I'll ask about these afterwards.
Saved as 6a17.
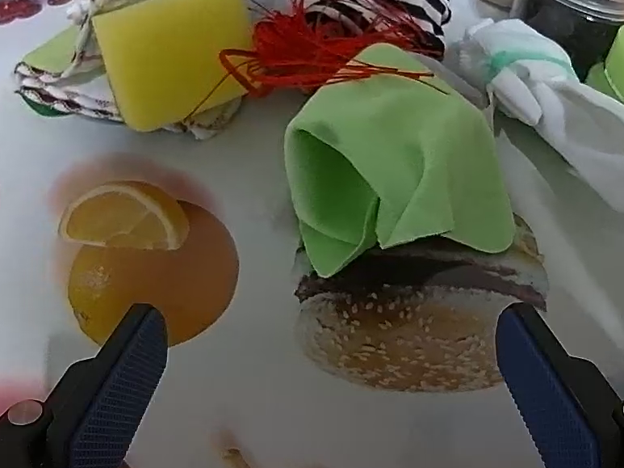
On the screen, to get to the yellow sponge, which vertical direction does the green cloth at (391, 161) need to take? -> up
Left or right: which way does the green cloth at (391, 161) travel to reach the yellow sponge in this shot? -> left
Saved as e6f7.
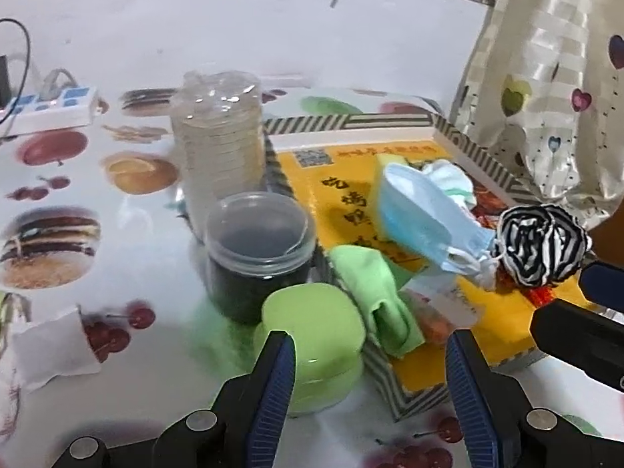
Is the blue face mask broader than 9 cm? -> no
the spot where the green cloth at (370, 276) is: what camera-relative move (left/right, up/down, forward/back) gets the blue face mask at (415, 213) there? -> left 2.7 cm, down 3.8 cm and back 0.1 cm
